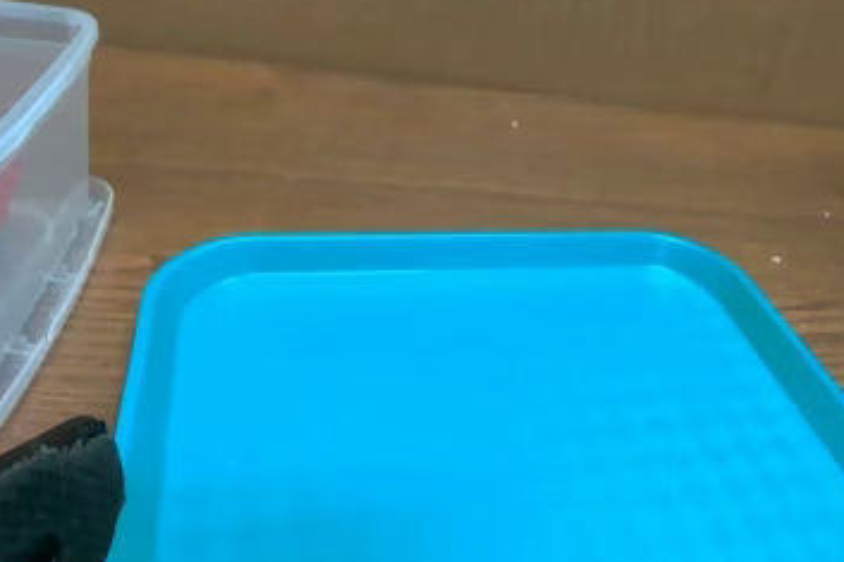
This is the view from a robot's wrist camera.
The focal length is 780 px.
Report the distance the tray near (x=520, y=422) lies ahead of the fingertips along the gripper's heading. 176 millimetres
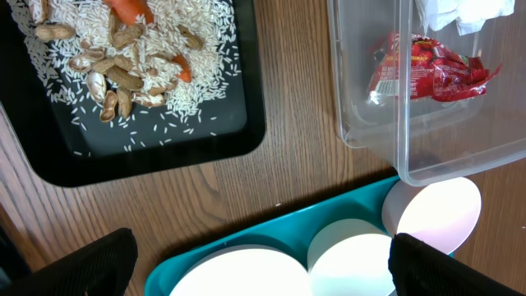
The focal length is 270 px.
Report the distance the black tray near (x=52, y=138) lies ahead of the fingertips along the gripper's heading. 132 millimetres
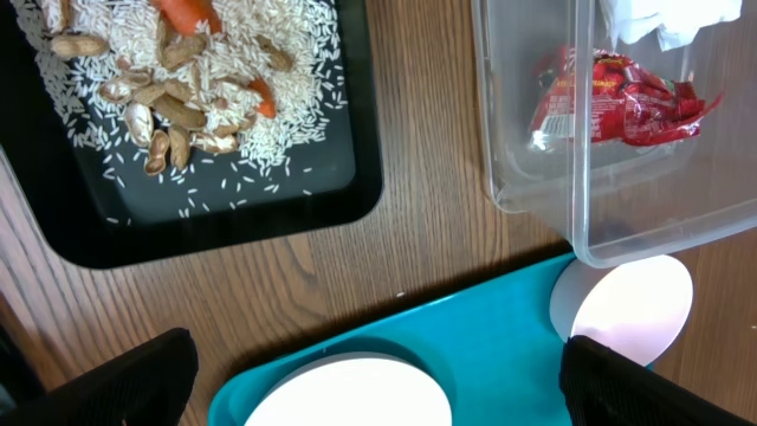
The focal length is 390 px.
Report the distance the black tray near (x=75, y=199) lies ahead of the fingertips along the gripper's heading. 135 millimetres
